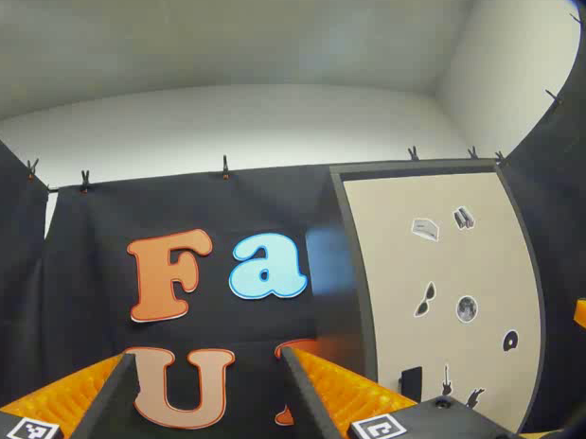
Prompt: Who's farther from the camera here, the dark handle @ x=410, y=383 or the cabinet door @ x=445, y=299?
Response: cabinet door

Prompt: Who's farther from the camera here, point x=0, y=59 or point x=119, y=307?
Response: point x=0, y=59

Prompt: Who's farther from the camera here, point x=244, y=83 or point x=347, y=234?
Response: point x=244, y=83

